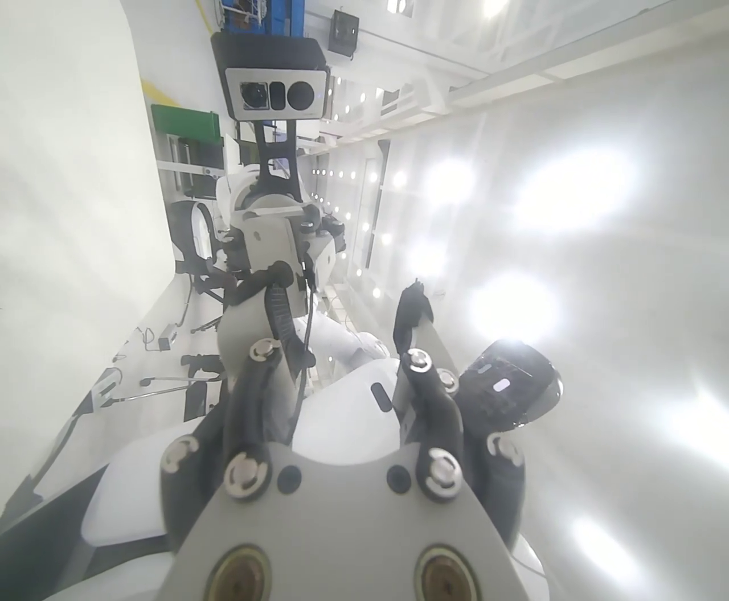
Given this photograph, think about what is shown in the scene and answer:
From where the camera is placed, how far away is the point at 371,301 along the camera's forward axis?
5.888 m

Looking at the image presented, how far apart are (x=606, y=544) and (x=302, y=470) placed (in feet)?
11.066

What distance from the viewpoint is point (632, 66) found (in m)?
1.795

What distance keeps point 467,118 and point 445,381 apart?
13.589ft

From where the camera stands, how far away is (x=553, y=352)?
7.869 ft

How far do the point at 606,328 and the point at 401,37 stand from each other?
10.769ft

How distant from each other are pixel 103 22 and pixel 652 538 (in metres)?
3.580

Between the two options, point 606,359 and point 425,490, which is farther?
point 606,359

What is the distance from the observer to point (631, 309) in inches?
75.16

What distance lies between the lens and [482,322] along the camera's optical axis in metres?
3.004

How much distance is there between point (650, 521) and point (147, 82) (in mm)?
4989

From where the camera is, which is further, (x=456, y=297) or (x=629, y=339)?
(x=456, y=297)

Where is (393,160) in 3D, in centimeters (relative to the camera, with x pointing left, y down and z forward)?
(-82.8, -264.6, 487.7)

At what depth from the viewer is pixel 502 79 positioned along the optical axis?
94.04 inches

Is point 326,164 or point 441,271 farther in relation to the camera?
point 326,164

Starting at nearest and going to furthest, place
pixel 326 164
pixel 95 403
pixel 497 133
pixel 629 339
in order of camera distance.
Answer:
pixel 95 403 < pixel 629 339 < pixel 497 133 < pixel 326 164

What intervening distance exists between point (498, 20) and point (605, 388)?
11.953 feet

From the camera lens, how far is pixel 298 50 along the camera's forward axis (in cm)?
15.7

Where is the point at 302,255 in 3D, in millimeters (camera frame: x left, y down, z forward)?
(35, -31, 184)

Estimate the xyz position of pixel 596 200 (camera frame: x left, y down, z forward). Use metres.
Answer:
(-1.853, -0.745, 1.921)

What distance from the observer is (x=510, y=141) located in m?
2.673

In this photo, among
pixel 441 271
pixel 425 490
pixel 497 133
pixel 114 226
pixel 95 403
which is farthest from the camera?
pixel 441 271

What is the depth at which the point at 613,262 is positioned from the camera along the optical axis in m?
1.974
